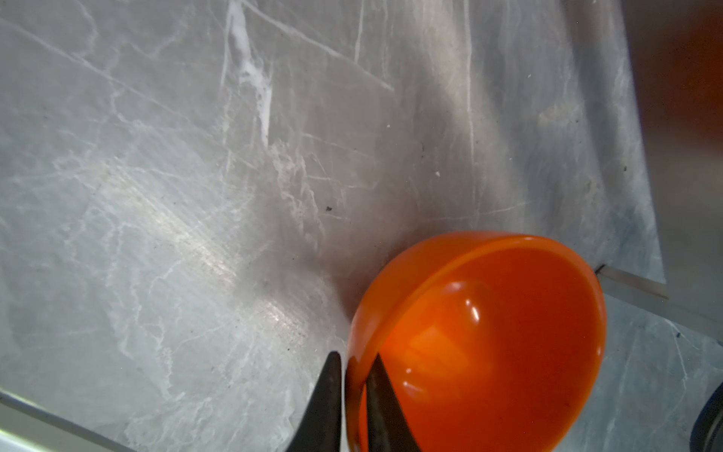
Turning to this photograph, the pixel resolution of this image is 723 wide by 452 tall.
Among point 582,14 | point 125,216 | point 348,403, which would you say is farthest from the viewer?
point 582,14

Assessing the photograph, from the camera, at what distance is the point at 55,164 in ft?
0.309

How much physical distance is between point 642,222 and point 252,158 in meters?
0.271

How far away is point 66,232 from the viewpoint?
0.099 meters

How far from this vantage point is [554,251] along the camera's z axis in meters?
0.090

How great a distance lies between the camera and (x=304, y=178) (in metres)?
0.118

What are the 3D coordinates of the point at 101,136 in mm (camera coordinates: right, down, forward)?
(-96, -30, 96)

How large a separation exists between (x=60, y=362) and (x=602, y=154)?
30.7 centimetres

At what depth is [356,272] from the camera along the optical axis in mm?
136

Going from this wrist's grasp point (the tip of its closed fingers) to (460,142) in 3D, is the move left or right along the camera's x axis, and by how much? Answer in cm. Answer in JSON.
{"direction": "right", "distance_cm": 5.6}

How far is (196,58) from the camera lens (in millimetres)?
98

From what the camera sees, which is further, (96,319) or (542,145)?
(542,145)

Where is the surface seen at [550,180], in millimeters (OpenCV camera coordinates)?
(122, -23, 156)

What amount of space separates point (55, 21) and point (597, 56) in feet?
0.821

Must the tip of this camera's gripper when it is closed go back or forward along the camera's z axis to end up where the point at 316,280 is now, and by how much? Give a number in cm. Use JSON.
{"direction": "forward", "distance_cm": 3.5}

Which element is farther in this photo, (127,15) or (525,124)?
(525,124)

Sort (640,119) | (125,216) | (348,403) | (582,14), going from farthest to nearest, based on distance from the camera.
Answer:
(640,119), (582,14), (125,216), (348,403)

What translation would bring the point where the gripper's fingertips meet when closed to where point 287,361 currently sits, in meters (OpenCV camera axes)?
(-0.036, 0.020, 0.041)

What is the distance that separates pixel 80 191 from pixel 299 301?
0.322ft

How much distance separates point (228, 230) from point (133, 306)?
5.1 centimetres

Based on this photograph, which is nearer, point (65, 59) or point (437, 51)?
point (65, 59)

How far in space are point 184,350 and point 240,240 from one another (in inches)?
2.26

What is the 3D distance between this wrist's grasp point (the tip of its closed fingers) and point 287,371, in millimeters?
62

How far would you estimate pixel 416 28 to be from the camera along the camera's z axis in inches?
4.59

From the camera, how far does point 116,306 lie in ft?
0.360

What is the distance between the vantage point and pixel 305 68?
10.9cm

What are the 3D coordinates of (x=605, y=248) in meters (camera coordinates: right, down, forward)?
(0.182, 0.018, 0.183)
